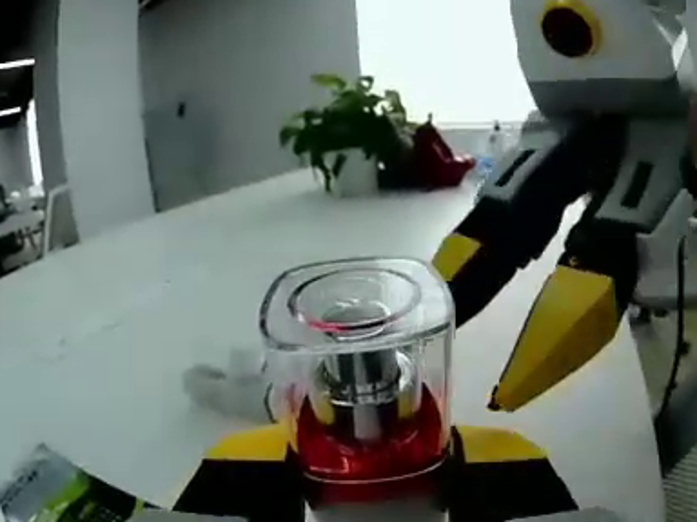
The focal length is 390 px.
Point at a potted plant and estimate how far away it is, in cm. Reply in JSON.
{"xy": [345, 138], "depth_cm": 97.7}
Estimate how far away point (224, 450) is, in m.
0.09
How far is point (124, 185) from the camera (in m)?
2.43
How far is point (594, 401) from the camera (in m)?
0.24
